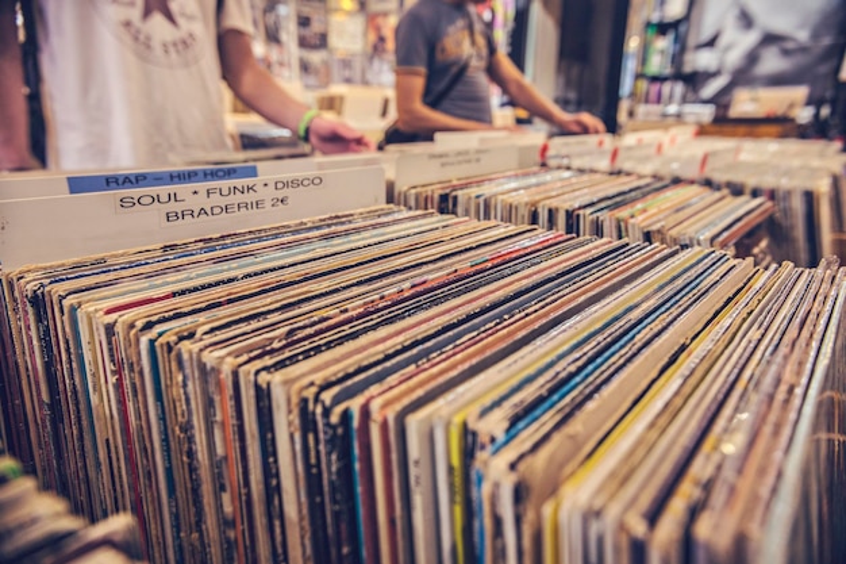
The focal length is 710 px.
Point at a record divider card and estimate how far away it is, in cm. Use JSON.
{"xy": [453, 164], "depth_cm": 161.8}
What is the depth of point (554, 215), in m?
1.385
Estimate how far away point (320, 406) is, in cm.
79.0
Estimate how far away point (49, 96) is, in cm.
170.5
